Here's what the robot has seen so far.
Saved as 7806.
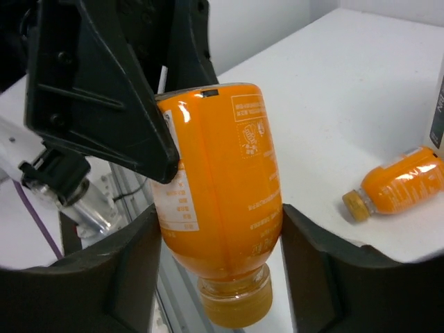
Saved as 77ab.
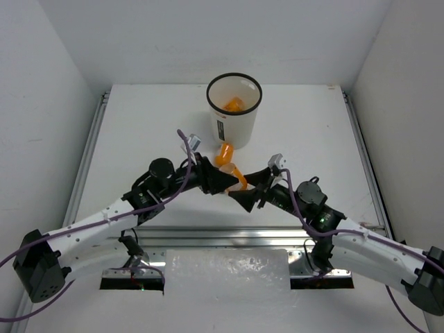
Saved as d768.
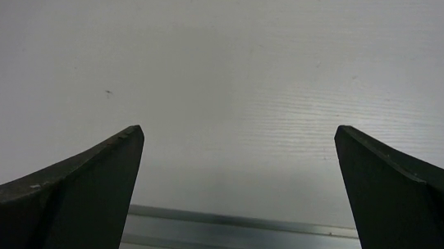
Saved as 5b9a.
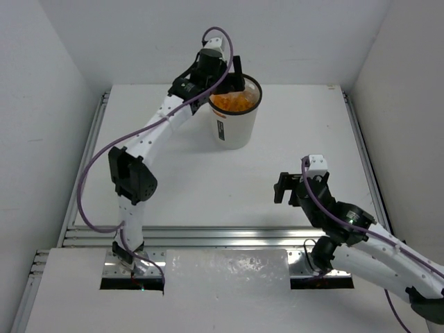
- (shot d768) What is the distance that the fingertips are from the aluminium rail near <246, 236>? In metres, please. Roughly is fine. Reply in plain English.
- The fingertips are 0.20 m from the aluminium rail near <246, 236>.
